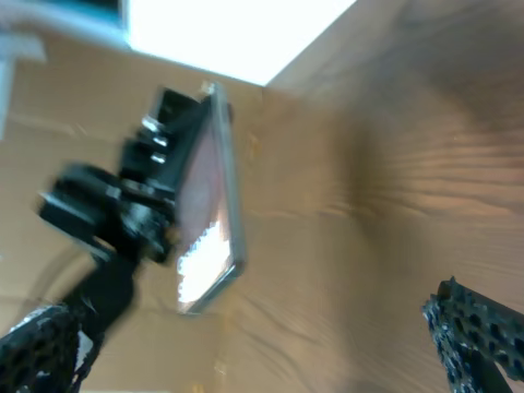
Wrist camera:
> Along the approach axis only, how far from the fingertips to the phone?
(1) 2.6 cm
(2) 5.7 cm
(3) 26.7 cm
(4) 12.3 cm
(4) 12.3 cm
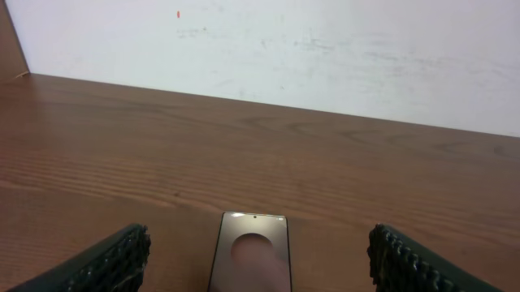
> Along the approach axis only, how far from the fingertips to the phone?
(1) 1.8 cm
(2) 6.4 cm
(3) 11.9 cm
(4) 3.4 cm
(3) 11.9 cm
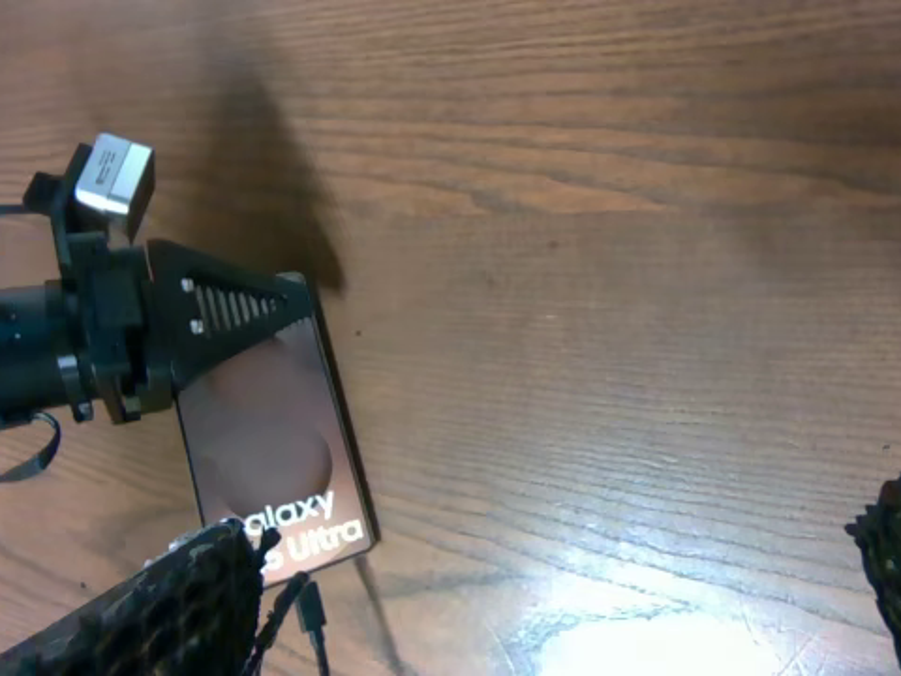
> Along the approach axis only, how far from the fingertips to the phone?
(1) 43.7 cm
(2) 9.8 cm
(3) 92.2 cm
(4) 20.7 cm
(4) 20.7 cm
